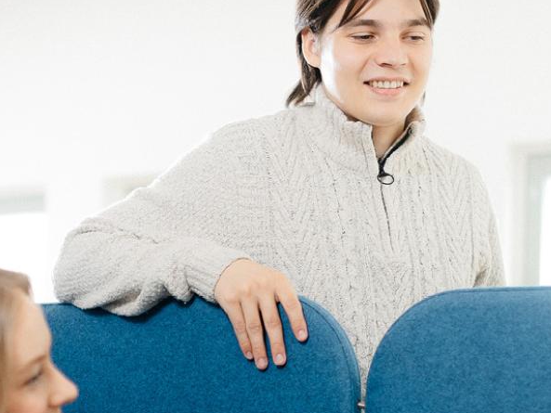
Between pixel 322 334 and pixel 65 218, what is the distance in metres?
4.05

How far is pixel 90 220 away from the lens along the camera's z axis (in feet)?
4.50

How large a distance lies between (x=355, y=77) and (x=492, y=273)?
0.30 meters

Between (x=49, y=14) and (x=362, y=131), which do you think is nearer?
(x=362, y=131)

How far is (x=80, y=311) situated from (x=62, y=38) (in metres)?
4.02

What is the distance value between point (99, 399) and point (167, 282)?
202 millimetres

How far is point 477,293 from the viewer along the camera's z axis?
1205 millimetres

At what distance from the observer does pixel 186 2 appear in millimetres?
5048

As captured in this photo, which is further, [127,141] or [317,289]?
[127,141]

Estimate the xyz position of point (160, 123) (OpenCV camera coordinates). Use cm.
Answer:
(-42, -30, 500)

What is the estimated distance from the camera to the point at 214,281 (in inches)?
49.7

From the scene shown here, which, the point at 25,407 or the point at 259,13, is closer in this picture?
the point at 25,407

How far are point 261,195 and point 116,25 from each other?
3.87 metres

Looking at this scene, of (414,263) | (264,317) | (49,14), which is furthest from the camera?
(49,14)

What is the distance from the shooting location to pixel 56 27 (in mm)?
5366

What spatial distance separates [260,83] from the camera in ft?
15.7

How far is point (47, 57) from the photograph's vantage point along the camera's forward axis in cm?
537

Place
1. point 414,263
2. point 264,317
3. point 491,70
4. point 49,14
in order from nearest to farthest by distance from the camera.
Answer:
point 264,317 < point 414,263 < point 491,70 < point 49,14

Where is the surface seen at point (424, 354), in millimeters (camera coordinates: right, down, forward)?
(134, 133, 1221)

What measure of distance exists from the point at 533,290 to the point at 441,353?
0.10 metres

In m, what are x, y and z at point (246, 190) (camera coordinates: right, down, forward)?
(-0.03, -0.02, 1.44)

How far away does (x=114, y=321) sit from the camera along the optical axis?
4.60 ft

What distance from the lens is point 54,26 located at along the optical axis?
5374 millimetres
